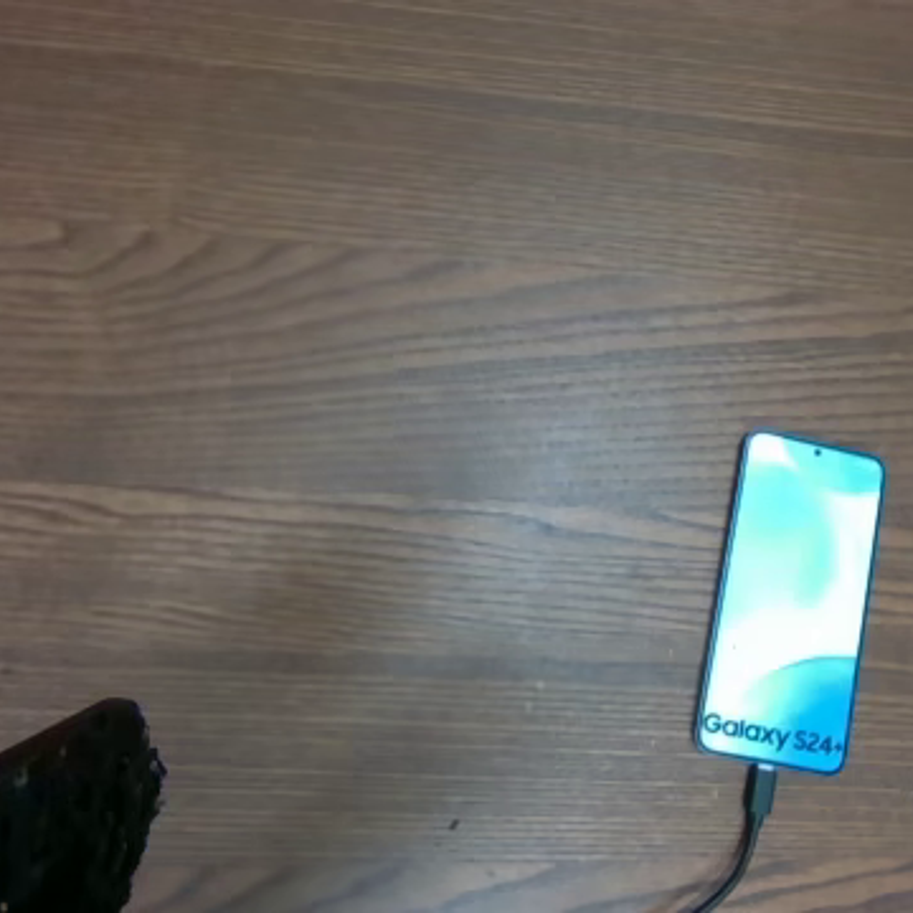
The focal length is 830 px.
In this image, how far are the gripper's fingertips from the phone at column 805, row 505? Round it. Say it as you would aloud. Answer: thirty-four centimetres
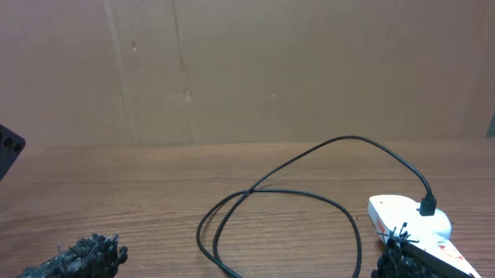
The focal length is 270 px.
In this image, how far are the gripper's fingertips from the black plug at column 428, row 205? Round it. Say it as you would aloud. Answer: twenty-seven centimetres
